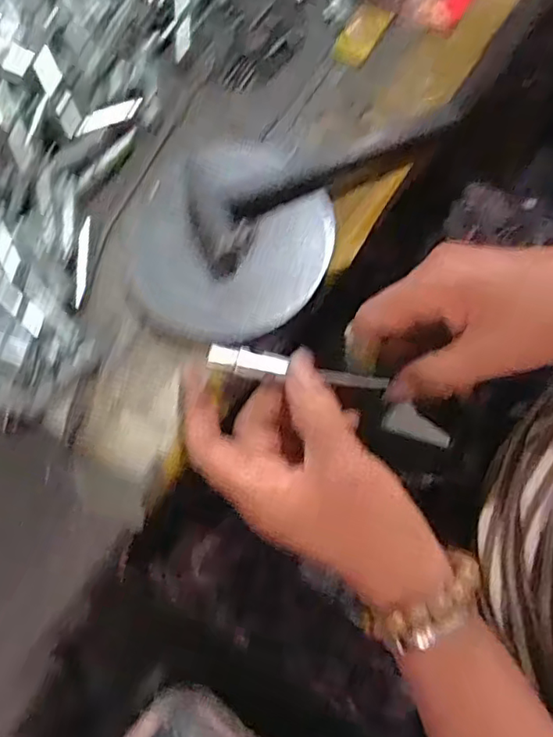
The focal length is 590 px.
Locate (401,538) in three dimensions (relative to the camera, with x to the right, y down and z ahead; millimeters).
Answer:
(60, 81, 282)

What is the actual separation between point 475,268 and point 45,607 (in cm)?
28.5

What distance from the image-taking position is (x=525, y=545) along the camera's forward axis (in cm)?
38.1

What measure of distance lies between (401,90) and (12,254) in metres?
0.266

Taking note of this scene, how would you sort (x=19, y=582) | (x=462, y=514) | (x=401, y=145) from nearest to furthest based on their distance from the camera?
1. (x=19, y=582)
2. (x=401, y=145)
3. (x=462, y=514)

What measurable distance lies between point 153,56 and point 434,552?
35.9 cm

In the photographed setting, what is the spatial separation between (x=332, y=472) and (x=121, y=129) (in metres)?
0.262

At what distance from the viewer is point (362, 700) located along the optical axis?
17.77 inches

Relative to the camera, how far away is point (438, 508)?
21.24 inches

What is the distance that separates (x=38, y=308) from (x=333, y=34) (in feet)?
0.908

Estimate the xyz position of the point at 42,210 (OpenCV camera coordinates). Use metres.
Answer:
(-0.143, -0.096, 0.358)

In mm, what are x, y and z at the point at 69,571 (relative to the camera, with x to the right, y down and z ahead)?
(-112, 109, 318)

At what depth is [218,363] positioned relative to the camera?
31.6 cm

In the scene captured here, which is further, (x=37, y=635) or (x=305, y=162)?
(x=305, y=162)

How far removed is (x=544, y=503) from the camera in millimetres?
380

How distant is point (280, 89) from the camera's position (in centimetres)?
40.3

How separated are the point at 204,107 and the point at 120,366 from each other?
18.5 centimetres

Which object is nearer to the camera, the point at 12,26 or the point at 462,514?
the point at 12,26

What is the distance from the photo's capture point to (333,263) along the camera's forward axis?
36.0 centimetres

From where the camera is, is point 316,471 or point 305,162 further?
point 305,162

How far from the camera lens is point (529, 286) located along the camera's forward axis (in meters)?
0.286

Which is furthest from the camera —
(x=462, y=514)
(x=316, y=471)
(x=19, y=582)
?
(x=462, y=514)

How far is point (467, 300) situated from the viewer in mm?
292
